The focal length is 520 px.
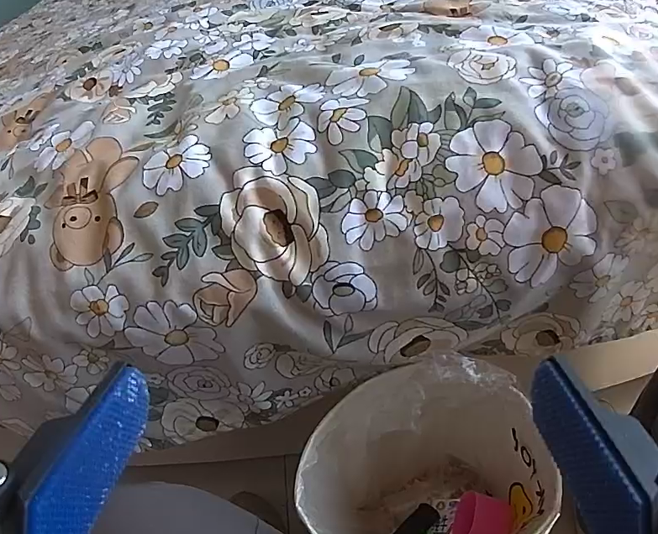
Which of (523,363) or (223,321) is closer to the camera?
(223,321)

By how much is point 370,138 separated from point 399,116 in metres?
0.033

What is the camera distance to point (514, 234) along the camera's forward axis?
1.236 feet

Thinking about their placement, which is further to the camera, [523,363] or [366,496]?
[366,496]

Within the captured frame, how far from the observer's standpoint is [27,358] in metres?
0.411

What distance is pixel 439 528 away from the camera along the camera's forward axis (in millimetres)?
601

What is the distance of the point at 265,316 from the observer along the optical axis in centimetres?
39.8

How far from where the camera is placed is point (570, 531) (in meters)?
0.606

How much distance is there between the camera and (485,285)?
0.392m

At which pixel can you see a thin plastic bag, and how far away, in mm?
[456, 371], 453 mm

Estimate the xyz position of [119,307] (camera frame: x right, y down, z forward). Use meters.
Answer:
(-0.168, 0.035, 0.389)

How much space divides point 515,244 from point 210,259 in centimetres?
23.5

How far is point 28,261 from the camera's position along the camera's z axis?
1.282 feet

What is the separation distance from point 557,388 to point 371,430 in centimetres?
44.6

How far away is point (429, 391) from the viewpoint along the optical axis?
0.469 metres

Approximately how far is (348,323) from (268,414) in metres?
0.167

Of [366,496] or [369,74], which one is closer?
[369,74]

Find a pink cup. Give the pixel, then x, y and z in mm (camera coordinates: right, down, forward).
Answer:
[479, 520], at (169, 293, 522)

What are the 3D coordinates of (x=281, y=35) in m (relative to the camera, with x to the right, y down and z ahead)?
(-0.066, -0.307, 0.636)
